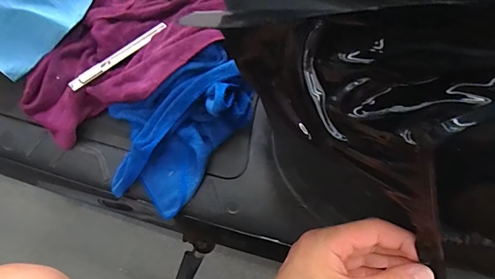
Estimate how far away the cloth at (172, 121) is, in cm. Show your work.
Endpoints: (111, 180), (254, 94)
True span ≈ 18.6 cm
Span in the image = sqrt((254 - 111)^2 + (180 - 94)^2) = 167 px
Focal length ≈ 370 px
Distance from the camera = focal length * true span / span in the image = 370 * 18.6 / 167 = 41.2 cm
